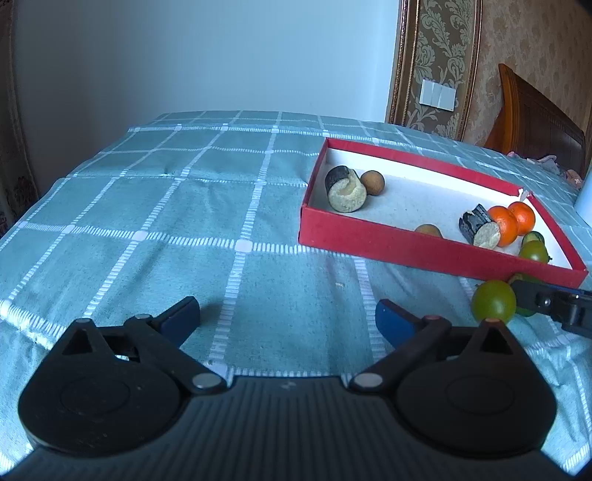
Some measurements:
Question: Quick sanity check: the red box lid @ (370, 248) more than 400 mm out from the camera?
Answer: No

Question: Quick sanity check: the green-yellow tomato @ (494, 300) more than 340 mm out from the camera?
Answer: No

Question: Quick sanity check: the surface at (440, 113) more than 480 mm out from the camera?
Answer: Yes

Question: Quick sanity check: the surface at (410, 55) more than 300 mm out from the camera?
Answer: Yes

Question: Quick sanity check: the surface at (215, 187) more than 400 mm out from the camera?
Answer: No

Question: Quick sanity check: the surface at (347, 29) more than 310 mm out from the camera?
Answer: Yes

